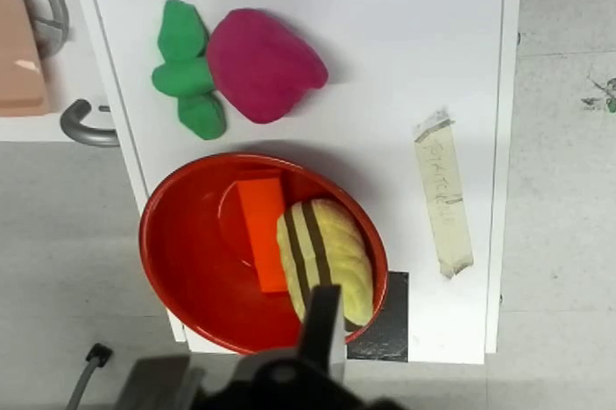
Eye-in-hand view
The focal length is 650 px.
width of the beetroot plushie at (267, 68) (mm)	60
the beetroot plushie at (267, 68) depth (mm)	346
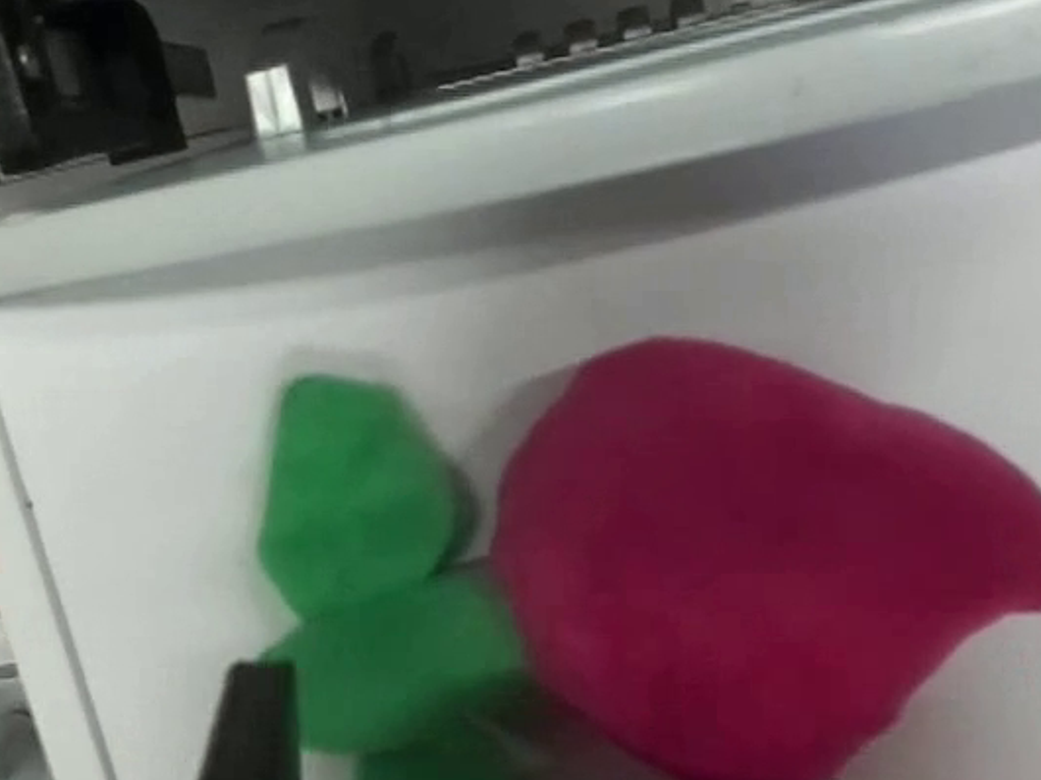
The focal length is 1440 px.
the beetroot plushie at (765, 541) depth (mm)	170
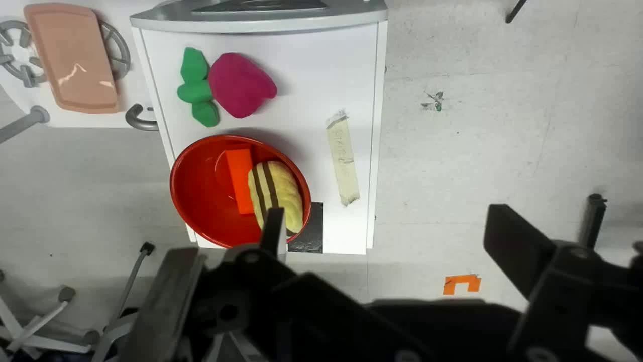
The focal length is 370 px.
the beetroot plushie at (242, 86) depth (mm)	345
